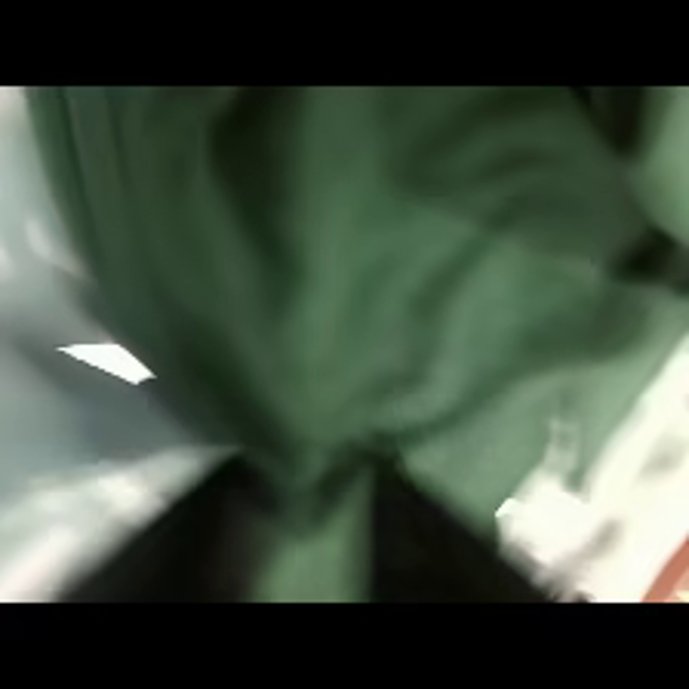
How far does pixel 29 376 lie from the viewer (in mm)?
131

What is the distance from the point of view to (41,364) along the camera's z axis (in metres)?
0.13
